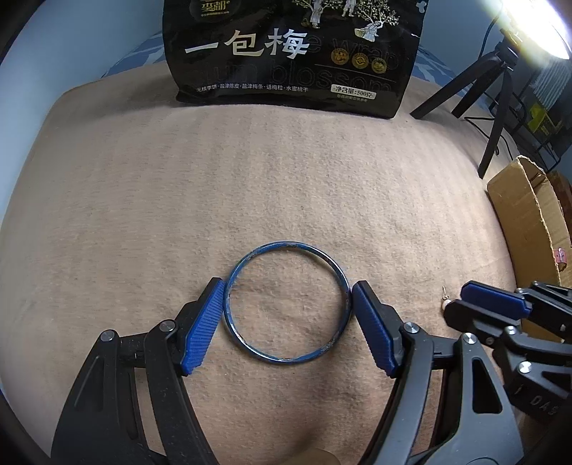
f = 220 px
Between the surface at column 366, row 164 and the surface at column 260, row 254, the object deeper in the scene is the surface at column 366, row 164.
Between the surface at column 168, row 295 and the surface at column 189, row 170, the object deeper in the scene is the surface at column 189, row 170.
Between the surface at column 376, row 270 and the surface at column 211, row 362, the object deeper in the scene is the surface at column 376, row 270.
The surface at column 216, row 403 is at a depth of 8.8 centimeters.
